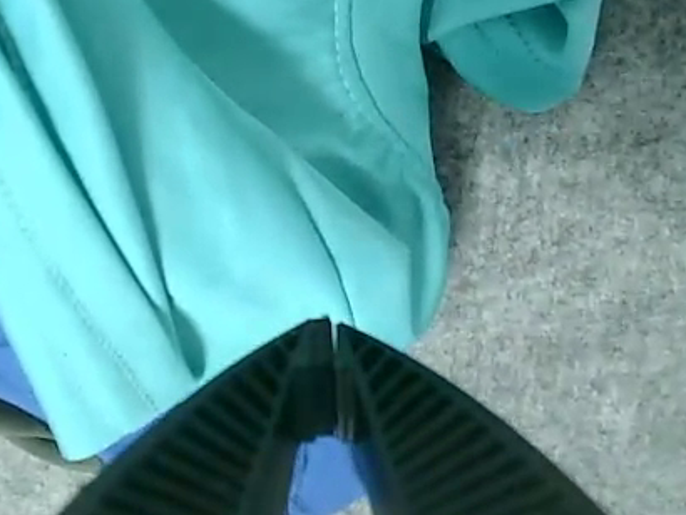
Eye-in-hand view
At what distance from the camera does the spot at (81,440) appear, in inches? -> ~6.3 inches
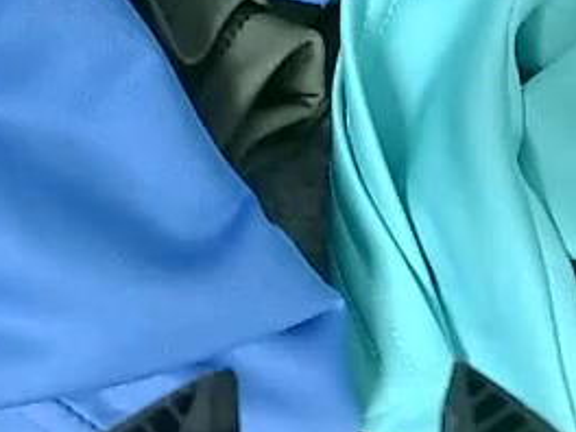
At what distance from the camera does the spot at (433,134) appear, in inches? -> ~8.7 inches
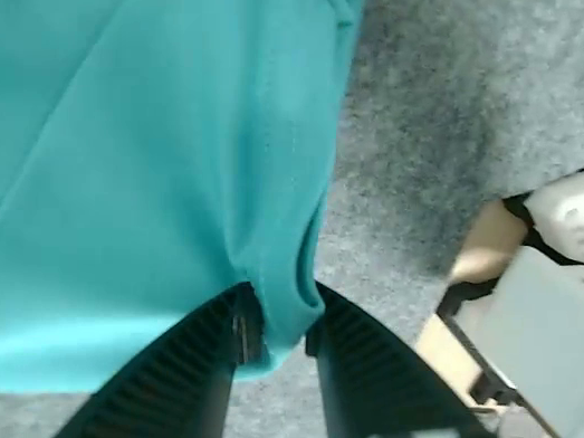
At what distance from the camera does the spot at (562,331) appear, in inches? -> ~6.2 inches
